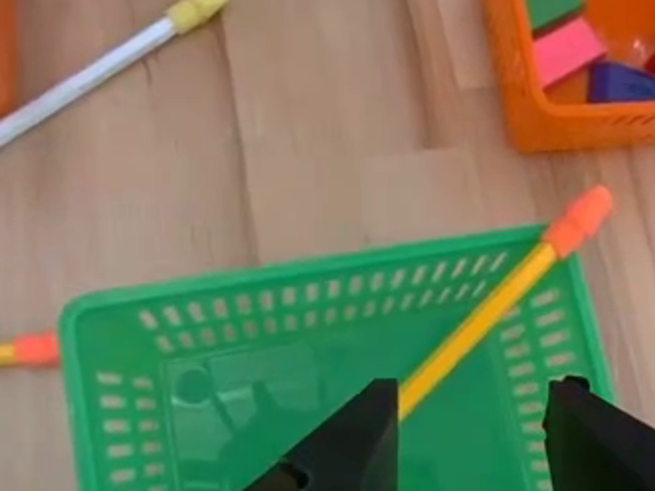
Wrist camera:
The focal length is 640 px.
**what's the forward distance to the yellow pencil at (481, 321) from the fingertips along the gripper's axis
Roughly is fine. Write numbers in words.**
ninety millimetres

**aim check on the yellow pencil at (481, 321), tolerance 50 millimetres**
yes

